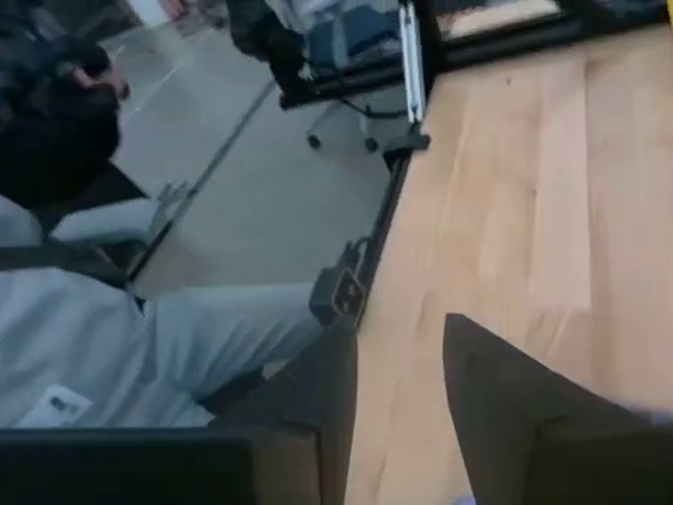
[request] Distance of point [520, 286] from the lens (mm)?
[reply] 378
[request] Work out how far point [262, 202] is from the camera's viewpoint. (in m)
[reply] 2.328
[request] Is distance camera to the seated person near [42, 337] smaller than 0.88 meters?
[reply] Yep.
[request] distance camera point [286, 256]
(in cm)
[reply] 195.7
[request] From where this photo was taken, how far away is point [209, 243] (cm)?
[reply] 229.4
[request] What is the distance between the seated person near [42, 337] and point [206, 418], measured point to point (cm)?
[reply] 27.1
